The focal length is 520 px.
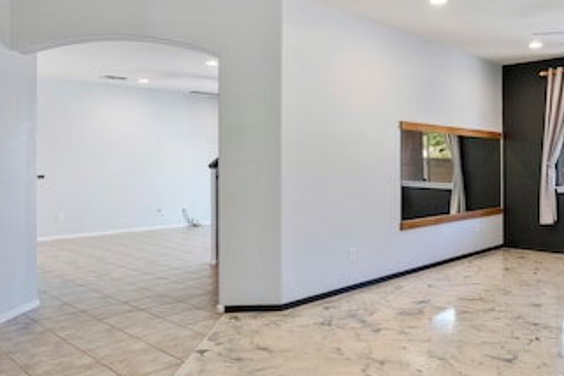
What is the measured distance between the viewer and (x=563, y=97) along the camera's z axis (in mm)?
6029

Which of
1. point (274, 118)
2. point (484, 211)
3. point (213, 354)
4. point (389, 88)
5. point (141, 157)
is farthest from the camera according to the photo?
point (141, 157)

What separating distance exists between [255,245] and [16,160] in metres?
2.05

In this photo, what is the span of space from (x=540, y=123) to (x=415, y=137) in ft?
7.37

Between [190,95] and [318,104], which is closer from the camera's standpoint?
[318,104]

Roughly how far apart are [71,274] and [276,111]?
3.47 meters

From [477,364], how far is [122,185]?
7964 mm

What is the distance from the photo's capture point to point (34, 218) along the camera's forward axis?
493 centimetres

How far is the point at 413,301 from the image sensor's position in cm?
446

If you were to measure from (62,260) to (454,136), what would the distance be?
5.18 m

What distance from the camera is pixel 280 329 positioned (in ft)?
12.9

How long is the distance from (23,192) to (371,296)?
304 cm

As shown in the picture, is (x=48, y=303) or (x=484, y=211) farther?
(x=484, y=211)

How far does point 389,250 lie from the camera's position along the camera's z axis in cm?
521

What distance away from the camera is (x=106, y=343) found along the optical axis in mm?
3975

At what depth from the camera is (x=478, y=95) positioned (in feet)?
20.8

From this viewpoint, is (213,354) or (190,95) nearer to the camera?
(213,354)

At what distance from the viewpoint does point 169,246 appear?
26.7 feet

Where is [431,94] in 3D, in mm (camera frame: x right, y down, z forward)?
(1709, -1074, 5611)

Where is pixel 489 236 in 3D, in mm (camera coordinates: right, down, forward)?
(2806, 659, 6600)

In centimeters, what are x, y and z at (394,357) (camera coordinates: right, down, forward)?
(73, 107, 325)

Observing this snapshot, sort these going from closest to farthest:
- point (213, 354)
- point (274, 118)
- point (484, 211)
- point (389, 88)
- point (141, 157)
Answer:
1. point (213, 354)
2. point (274, 118)
3. point (389, 88)
4. point (484, 211)
5. point (141, 157)

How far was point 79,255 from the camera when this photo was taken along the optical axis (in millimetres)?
7666
